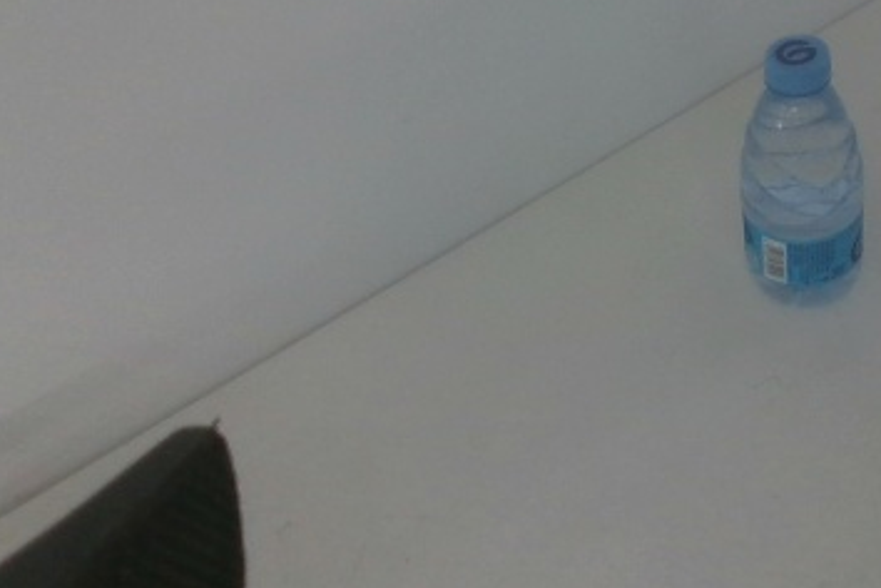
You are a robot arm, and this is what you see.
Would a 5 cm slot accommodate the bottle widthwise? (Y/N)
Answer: N
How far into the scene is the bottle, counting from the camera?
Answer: Roughly 57.2 cm
